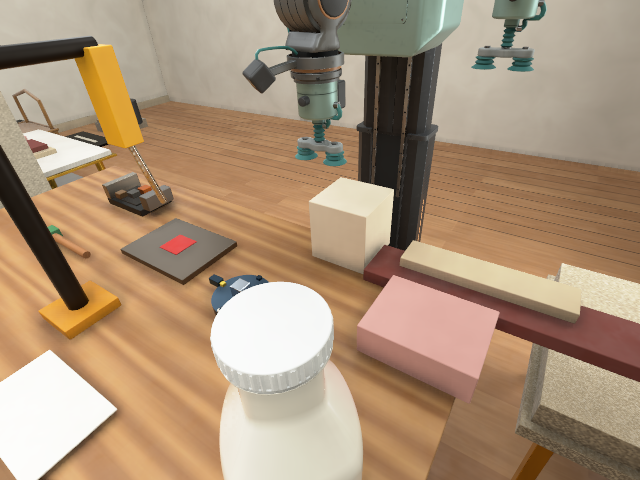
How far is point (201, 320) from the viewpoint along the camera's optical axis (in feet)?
2.140

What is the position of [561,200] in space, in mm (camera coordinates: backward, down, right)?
(-2488, -276, 1690)

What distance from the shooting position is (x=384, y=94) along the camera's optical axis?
3.328ft

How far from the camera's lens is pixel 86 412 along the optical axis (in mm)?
504

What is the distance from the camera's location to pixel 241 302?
232 mm

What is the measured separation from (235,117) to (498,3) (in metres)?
4.510

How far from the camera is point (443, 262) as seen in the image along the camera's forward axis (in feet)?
2.233

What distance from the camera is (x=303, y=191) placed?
277.3 cm

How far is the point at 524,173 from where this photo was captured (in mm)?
2865

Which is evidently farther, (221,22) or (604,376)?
(221,22)

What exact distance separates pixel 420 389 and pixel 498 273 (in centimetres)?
27.0

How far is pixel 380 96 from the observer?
1.024m

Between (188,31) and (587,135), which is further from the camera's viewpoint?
(188,31)

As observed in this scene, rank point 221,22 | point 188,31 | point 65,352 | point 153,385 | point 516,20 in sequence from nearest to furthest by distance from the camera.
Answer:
1. point 516,20
2. point 153,385
3. point 65,352
4. point 221,22
5. point 188,31

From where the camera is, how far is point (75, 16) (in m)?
4.206

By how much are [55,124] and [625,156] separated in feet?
19.327

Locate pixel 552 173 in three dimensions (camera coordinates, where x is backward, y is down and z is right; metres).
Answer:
(-2.843, -0.532, 1.859)

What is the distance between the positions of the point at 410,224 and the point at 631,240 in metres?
1.757

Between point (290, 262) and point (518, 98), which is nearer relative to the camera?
point (290, 262)

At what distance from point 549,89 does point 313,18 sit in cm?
323.5

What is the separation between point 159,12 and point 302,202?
13.025ft

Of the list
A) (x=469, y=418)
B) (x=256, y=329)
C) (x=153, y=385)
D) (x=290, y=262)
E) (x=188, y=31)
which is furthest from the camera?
(x=188, y=31)

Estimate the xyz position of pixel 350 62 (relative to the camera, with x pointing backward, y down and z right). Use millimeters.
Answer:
(-3630, -1813, 311)
